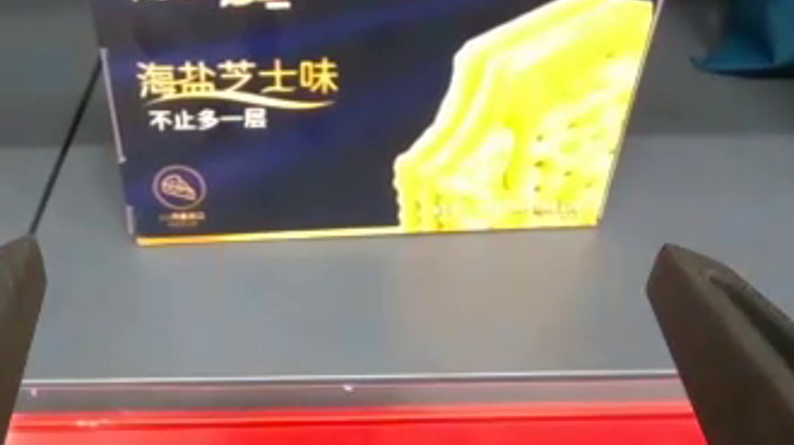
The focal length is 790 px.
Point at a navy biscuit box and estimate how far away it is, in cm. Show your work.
Pixel: (371, 63)
Opposite edges: (104, 69), (648, 47)
Size in pixels = sqrt((648 - 104)^2 + (69 - 47)^2) = 544 px
True size: about 16.7 cm
Depth = focal length * true size / size in pixels = 790 * 16.7 / 544 = 24.3 cm
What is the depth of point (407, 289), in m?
0.258
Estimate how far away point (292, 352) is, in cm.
23.7
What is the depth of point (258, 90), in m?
0.249
